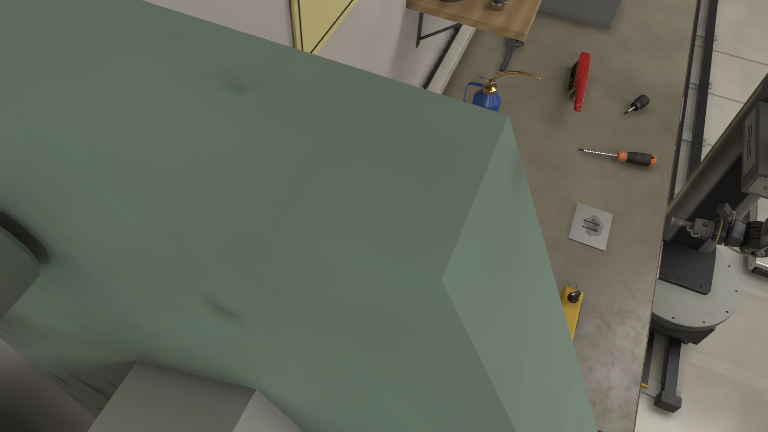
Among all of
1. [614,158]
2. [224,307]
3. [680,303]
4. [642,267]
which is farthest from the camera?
[680,303]

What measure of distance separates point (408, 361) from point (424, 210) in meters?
0.047

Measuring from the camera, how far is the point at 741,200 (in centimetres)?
187.9

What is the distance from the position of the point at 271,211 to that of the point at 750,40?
4.038 m

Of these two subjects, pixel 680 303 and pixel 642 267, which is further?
pixel 680 303

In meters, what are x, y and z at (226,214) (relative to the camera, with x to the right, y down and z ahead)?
(-0.035, 0.000, 0.125)

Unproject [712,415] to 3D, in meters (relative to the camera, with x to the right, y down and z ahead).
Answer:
(1.166, 0.708, 2.029)

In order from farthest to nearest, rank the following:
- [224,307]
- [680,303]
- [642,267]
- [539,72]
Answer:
[680,303], [539,72], [642,267], [224,307]

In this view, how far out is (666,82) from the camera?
1762 millimetres

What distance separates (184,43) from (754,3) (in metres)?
4.380

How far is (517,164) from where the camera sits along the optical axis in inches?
5.74

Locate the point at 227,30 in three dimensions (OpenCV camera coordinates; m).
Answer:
(-0.042, -0.050, 0.153)

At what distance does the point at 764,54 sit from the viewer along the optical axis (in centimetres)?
328.7

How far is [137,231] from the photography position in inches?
6.01

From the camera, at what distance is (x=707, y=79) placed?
306.6cm

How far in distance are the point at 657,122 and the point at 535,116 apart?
356 mm

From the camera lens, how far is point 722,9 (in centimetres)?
353.5

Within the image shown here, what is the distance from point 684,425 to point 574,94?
1.235m

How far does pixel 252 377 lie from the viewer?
0.216 metres

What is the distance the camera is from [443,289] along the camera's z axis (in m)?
0.113

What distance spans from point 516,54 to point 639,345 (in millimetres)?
983

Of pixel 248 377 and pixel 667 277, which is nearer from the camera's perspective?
pixel 248 377
